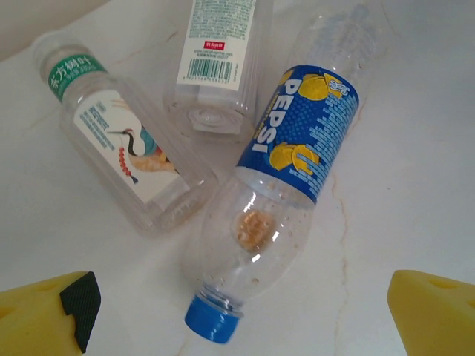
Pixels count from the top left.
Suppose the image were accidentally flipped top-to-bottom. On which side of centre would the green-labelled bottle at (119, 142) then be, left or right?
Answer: left
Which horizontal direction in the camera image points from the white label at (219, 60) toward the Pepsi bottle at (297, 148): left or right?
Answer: right
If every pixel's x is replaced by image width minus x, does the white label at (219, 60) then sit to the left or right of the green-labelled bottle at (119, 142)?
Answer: left
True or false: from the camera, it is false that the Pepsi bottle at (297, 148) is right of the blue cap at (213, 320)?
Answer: false
